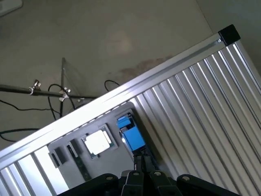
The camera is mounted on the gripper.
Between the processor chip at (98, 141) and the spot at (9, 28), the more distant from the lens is the spot at (9, 28).
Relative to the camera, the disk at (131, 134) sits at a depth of 19.8 cm.
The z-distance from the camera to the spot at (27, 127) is 117.2 cm.
